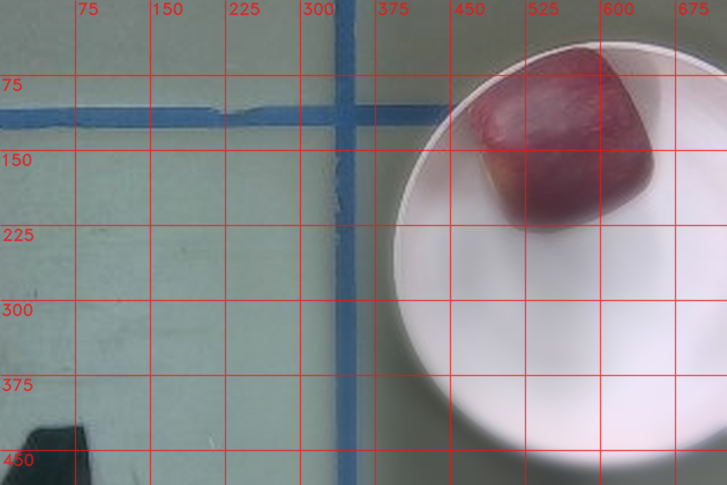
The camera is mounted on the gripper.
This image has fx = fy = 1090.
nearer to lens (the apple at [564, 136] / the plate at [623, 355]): the apple
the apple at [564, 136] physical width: 6.8 centimetres
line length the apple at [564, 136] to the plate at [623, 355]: 13.9 centimetres
